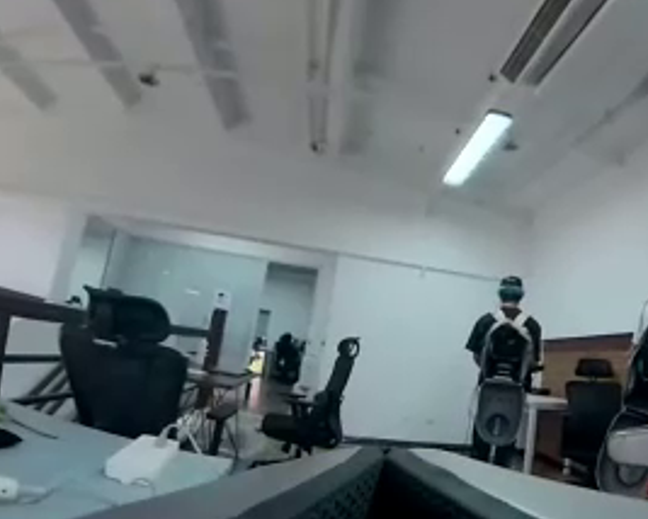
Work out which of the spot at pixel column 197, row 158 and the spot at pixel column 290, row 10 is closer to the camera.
spot at pixel column 290, row 10
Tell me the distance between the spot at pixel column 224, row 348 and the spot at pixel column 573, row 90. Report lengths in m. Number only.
5.57
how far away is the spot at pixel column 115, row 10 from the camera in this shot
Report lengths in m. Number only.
3.12
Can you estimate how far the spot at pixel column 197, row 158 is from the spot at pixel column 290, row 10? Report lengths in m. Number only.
2.36
